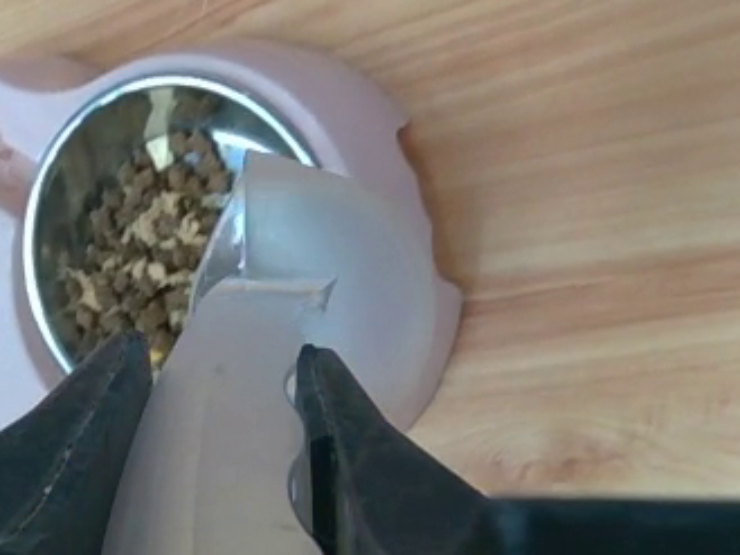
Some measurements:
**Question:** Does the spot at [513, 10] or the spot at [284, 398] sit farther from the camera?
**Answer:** The more distant is the spot at [513, 10].

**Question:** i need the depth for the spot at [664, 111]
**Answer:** The camera is 30.3cm from the spot at [664, 111].

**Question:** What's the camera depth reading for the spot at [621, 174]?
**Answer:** I'd estimate 30.7cm.

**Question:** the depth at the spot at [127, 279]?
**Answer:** 32.4cm or so.

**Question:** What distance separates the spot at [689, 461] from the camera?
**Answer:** Depth: 30.0cm.

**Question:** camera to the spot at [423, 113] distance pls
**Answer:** Around 32.6cm.

